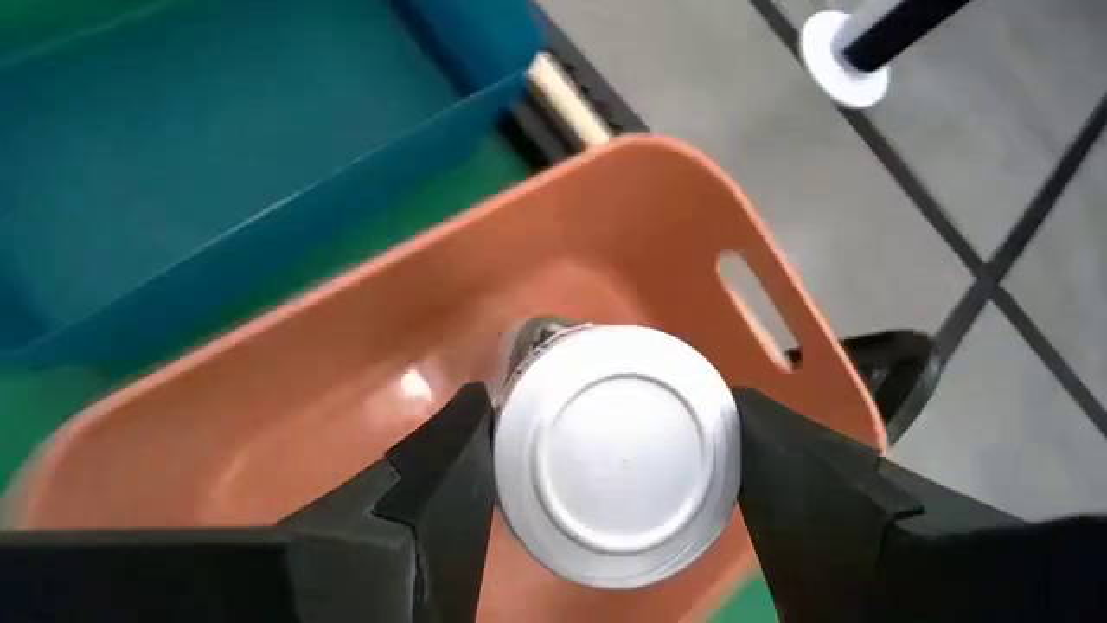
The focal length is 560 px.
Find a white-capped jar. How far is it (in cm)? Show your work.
Location: (616, 445)
Edges: (609, 589), (624, 326)
Size in pixels = √((624 − 609)² + (589 − 326)²) = 263 px
True size ≈ 4.3 cm
Depth = focal length × true size ÷ size in pixels = 560 × 4.3 ÷ 263 = 9.2 cm
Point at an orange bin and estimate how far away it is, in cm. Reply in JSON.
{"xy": [727, 225], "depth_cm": 19.3}
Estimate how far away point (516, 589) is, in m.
0.212
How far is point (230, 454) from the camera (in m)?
0.187
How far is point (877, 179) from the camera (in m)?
1.496
